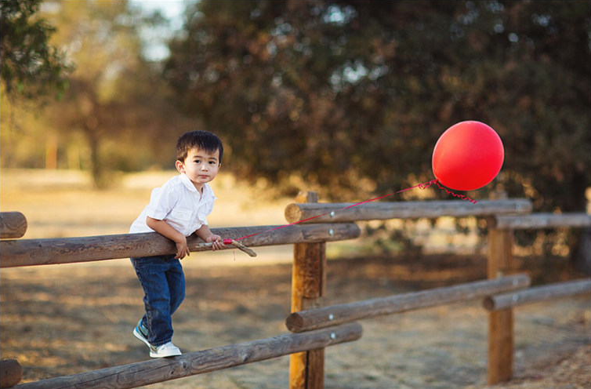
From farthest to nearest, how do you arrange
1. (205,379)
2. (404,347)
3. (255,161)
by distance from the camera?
(255,161) → (404,347) → (205,379)

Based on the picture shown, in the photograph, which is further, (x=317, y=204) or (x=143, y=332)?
(x=317, y=204)

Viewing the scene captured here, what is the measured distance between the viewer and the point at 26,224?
250 centimetres

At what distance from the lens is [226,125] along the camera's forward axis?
9.84 meters

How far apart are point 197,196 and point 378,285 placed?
7424 mm

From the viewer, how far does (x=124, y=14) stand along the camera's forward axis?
23.5 m

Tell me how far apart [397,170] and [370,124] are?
2.83 ft

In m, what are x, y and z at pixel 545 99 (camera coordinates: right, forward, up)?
(3.65, 8.25, 1.39)

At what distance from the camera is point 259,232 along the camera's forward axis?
3.31m

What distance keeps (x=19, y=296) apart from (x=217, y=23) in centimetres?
533

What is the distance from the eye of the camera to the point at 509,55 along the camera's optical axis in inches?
324

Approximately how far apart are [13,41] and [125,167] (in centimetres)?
3005

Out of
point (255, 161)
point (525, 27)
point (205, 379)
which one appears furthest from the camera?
point (255, 161)

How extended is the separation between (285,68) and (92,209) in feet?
48.8

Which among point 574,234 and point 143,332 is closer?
point 143,332

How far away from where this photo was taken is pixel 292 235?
140 inches

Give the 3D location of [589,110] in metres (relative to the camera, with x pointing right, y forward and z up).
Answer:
(4.38, 8.43, 1.25)

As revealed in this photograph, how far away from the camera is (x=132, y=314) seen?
7.62 metres

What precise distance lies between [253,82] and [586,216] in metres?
5.33

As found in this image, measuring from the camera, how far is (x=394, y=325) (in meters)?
7.72

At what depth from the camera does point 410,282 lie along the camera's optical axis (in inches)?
399

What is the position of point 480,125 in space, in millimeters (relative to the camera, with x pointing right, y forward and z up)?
(1076, 3291, 400)

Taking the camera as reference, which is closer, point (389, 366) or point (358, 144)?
point (389, 366)
